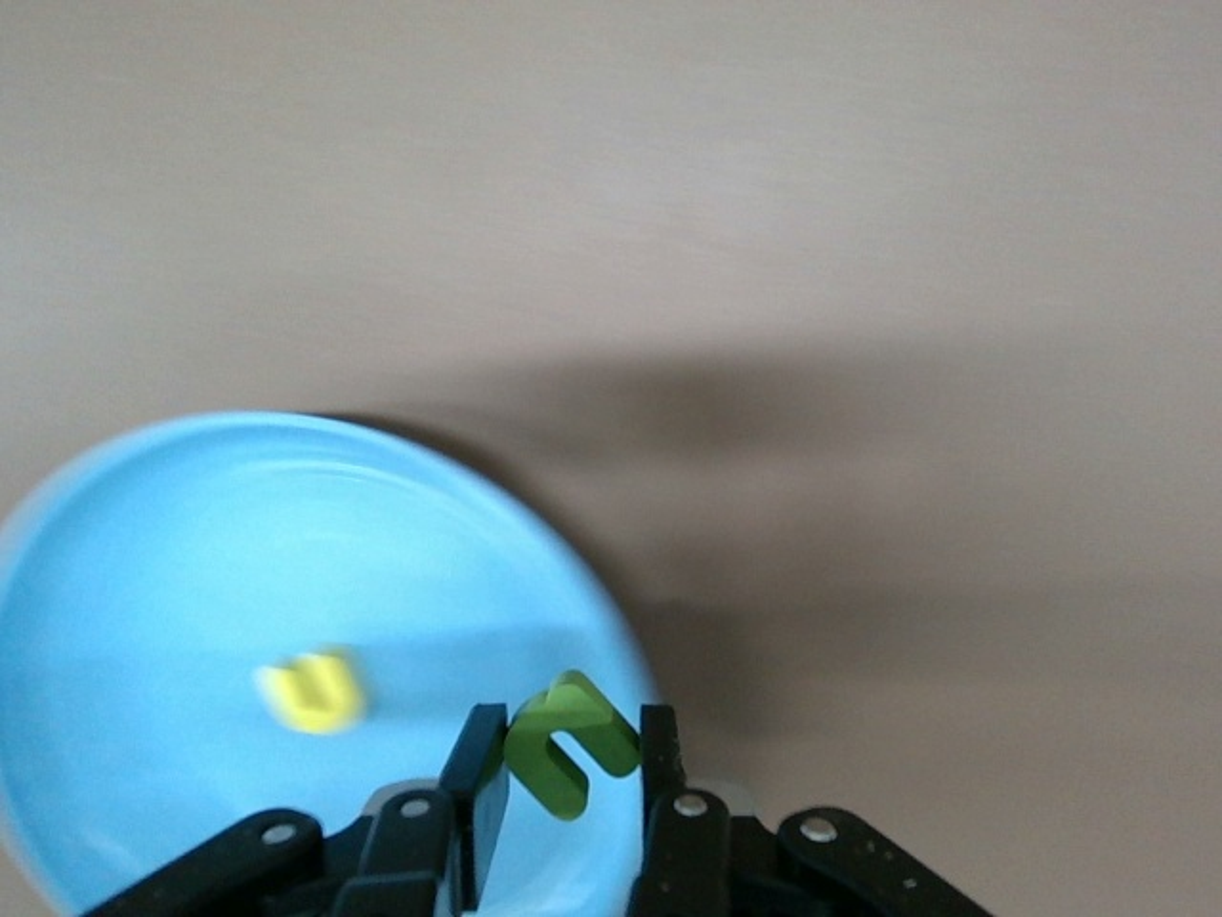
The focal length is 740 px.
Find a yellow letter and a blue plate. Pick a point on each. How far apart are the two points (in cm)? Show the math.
Yellow letter: at (314, 688), depth ≈ 21.6 cm
Blue plate: at (172, 593), depth ≈ 21.4 cm
Offset in the image plane ≈ 4.9 cm
Depth offset = 21.6 - 21.4 = 0.2 cm
Distance = sqrt(offset in the image plane^2 + depth offset^2) = sqrt(4.9^2 + 0.2^2) = 4.9 cm
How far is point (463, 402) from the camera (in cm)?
20.1
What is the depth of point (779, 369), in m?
0.193
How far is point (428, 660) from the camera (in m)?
0.212
